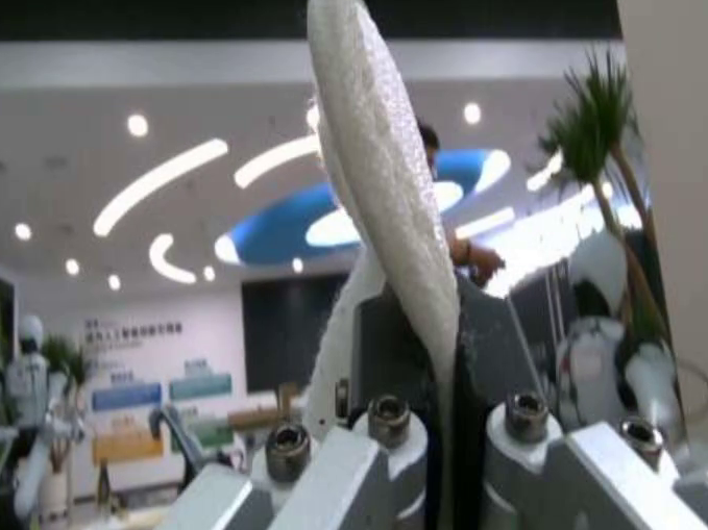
How much farther from the camera is the point at (261,301) than the point at (47,421)? No need to be exact. -> 3.3m.
Which is closer to the camera if you compare the point at (168,169) and the point at (65,116)? -> The point at (65,116).
Compare the depth of the point at (260,354) and the point at (255,115); which is closer to the camera? -> The point at (255,115).
What distance is the point at (264,112) from the camera at? No need to be exact. -> 4.5m.
How long would a straight line from the point at (168,169) to the point at (260,354) be? No need to be exact. -> 2.2m.
Checking: how far is the point at (255,115) from the point at (261,301)? No need to be exact. -> 2.4m.
